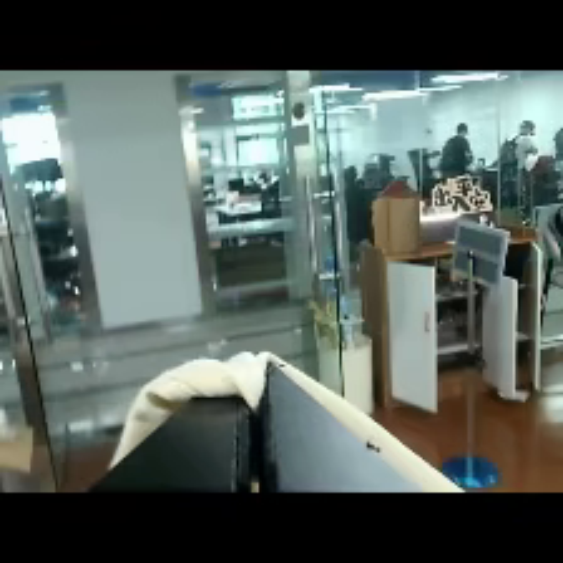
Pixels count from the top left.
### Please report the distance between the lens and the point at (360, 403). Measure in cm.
251 cm

